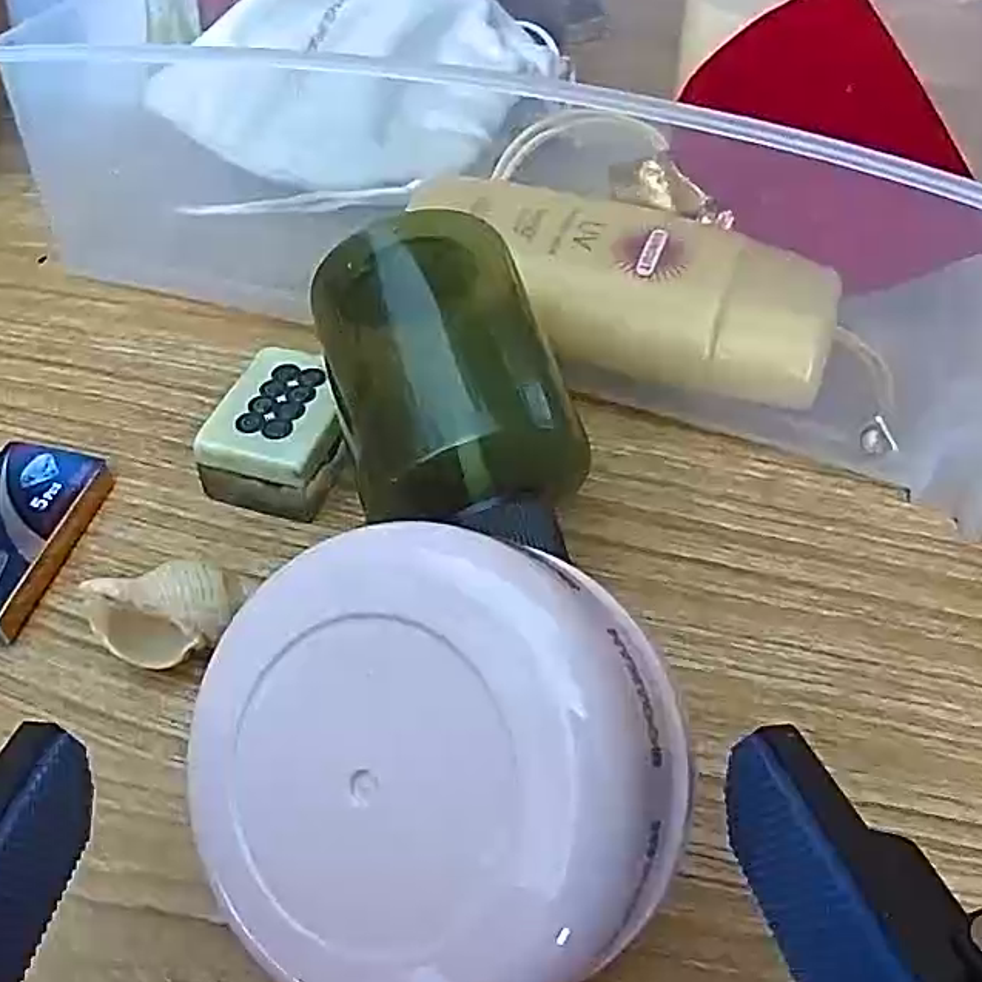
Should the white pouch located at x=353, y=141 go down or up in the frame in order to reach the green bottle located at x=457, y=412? down
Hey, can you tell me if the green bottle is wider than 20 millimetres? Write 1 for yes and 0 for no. 1
